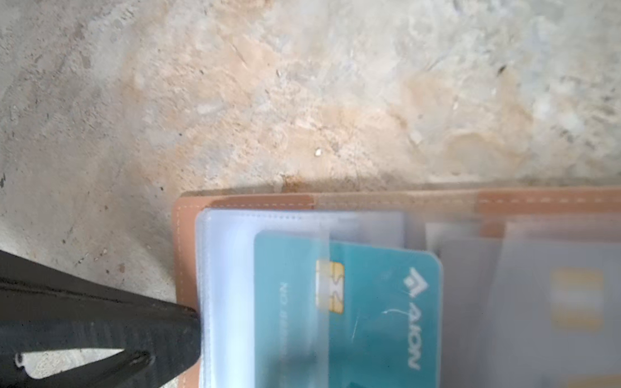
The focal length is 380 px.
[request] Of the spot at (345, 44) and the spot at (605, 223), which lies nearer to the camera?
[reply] The spot at (605, 223).
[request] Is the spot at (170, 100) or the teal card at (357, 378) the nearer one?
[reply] The teal card at (357, 378).
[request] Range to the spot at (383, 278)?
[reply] 7.9 centimeters.
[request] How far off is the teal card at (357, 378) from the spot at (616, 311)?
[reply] 5.5 centimeters.
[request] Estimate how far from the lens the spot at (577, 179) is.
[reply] 8.2 centimeters.
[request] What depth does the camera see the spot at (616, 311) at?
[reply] 7.5 centimeters.
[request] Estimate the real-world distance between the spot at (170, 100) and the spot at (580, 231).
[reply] 13.3 centimeters.
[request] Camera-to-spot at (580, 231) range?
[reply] 8.0 centimeters.
